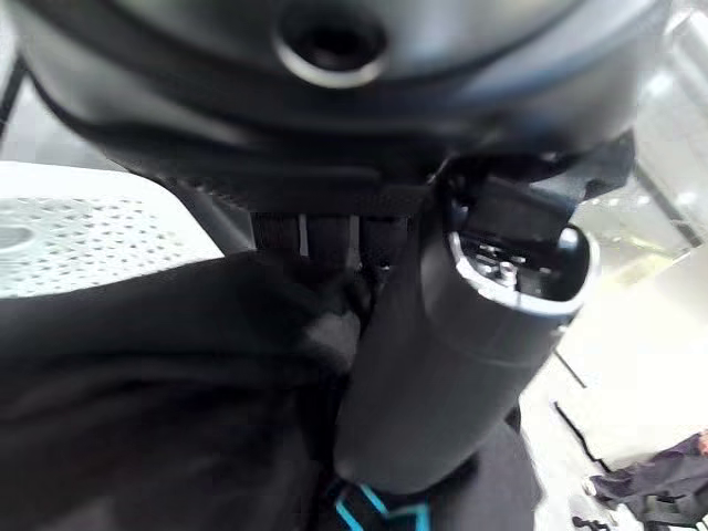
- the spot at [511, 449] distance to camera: 4.3 inches
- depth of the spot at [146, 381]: 3.2 inches
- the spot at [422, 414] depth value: 3.0 inches
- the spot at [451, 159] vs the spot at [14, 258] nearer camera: the spot at [451, 159]
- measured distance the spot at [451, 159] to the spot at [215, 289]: 2.7 inches
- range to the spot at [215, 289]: 3.6 inches
